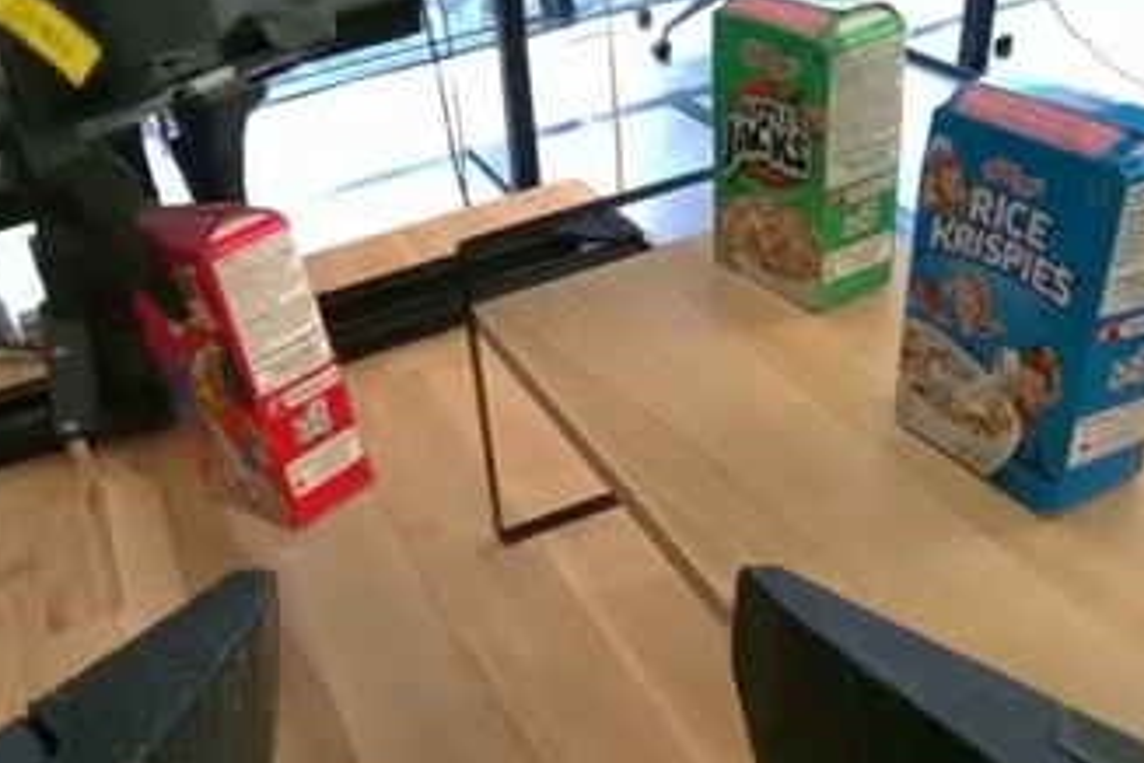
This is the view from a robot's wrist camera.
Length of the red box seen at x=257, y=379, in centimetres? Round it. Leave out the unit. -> 13
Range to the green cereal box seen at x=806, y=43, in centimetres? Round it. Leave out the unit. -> 44
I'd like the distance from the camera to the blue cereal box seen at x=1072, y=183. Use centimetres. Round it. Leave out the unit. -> 32
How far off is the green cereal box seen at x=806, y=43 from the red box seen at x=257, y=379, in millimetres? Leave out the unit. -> 248
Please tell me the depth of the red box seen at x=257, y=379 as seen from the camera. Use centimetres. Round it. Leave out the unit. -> 43
